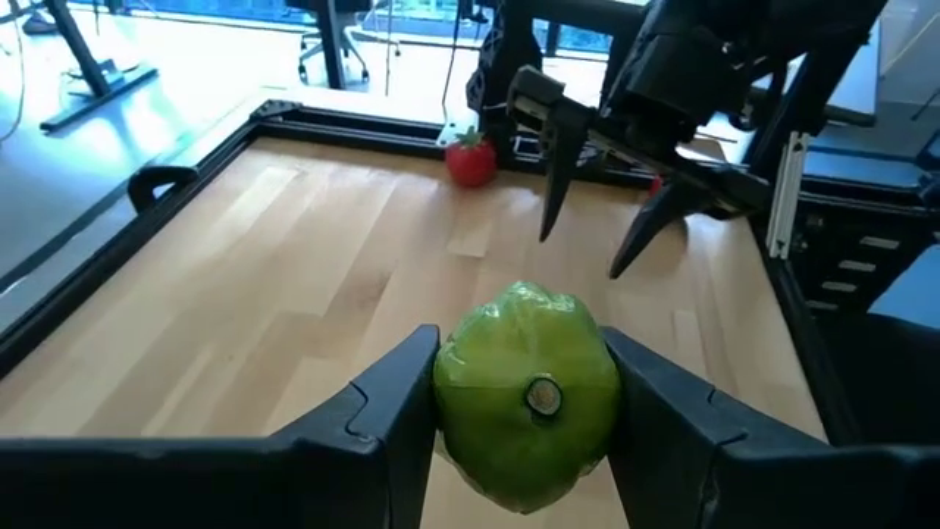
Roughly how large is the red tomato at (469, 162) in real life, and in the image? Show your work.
Actual size ≈ 7.0 cm
Edges: (453, 180), (490, 142)
Size in pixels = sqrt((490 - 453)^2 + (180 - 142)^2) = 53 px
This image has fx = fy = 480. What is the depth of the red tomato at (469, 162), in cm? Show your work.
Distance = focal length * actual size / size in pixels = 480 * 7.0 / 53 = 63.4 cm
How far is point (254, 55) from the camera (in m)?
3.27
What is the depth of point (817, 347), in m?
0.47
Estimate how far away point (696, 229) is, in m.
0.61
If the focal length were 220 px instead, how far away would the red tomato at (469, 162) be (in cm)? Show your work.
Distance = focal length * actual size / size in pixels = 220 * 7.0 / 53 = 29.1 cm
